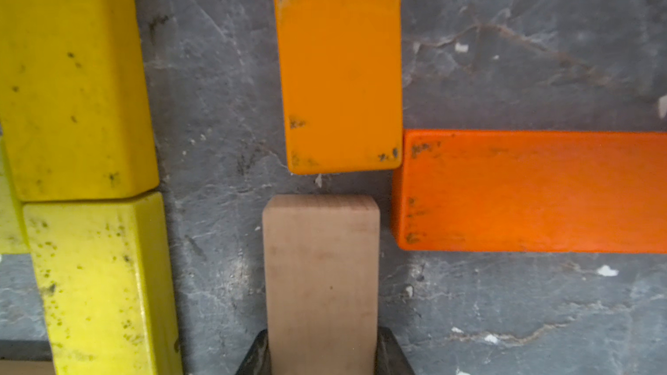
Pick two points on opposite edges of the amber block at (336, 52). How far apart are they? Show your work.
True size ≈ 2.8 cm
Edge pixels: (279, 54), (401, 51)
Size in pixels = √((401 - 279)² + (54 - 51)²) = 122 px
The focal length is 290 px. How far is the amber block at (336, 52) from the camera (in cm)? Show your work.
Depth = focal length · true size / size in pixels = 290 · 2.8 / 122 = 6.7 cm
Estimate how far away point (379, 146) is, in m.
0.07
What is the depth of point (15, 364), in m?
0.10
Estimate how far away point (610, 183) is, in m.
0.07
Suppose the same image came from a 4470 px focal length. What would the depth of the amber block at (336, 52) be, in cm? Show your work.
Depth = focal length · true size / size in pixels = 4470 · 2.8 / 122 = 102.6 cm
